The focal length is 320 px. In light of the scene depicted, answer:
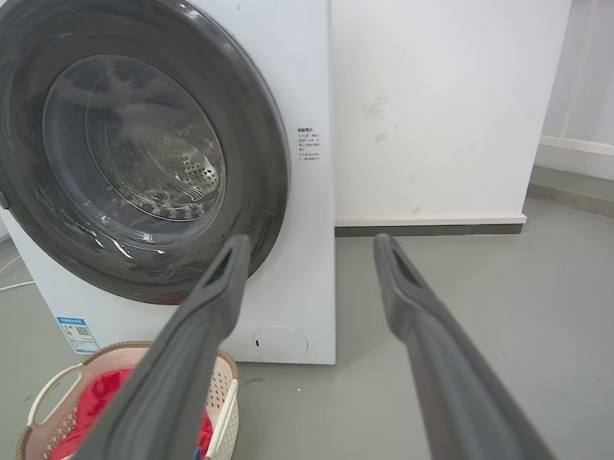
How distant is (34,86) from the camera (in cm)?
43.0

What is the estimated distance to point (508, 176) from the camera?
103.9 cm

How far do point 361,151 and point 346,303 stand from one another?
49.6cm

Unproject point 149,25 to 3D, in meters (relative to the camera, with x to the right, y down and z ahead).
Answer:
(-0.181, -0.235, 0.353)

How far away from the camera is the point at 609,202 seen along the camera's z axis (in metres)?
1.176

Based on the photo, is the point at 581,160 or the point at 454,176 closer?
the point at 454,176

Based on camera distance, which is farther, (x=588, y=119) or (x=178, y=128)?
(x=588, y=119)

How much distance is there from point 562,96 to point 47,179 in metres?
1.759

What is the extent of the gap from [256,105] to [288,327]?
16.67 inches

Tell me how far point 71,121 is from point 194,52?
0.297 metres

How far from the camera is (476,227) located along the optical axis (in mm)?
1128

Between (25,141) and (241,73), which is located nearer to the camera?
(241,73)

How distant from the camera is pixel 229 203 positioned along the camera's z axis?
0.471m

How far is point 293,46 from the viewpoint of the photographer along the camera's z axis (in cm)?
38.8

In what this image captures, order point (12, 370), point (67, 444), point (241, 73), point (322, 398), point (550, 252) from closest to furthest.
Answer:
point (241, 73) < point (67, 444) < point (322, 398) < point (12, 370) < point (550, 252)

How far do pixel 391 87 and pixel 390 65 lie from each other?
0.062m

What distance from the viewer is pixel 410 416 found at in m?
0.588

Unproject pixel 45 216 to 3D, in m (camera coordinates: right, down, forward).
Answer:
(-0.432, -0.022, 0.510)

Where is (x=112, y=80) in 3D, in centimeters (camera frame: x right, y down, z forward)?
(-28.0, -21.6, 44.4)

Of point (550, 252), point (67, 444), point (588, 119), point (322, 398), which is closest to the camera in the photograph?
point (67, 444)

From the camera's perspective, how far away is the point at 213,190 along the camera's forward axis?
0.548 meters

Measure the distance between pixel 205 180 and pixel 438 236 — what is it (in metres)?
0.902

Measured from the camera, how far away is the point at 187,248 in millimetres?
520
